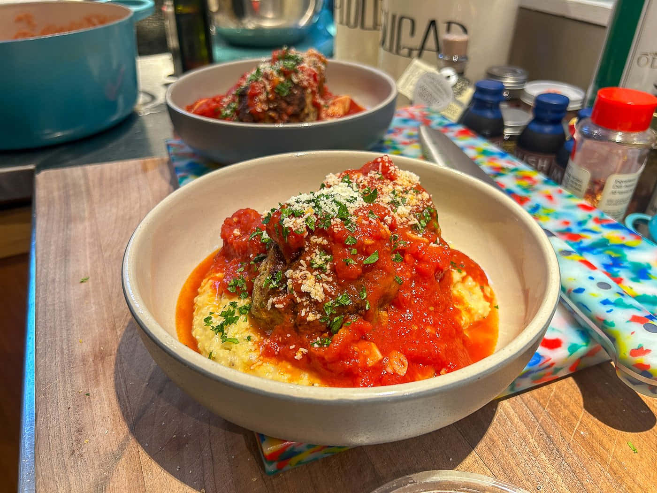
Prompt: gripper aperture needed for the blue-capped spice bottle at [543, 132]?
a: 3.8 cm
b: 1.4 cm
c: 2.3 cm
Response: a: 3.8 cm

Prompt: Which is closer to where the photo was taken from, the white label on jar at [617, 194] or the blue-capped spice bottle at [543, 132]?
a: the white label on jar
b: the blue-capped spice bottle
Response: a: the white label on jar

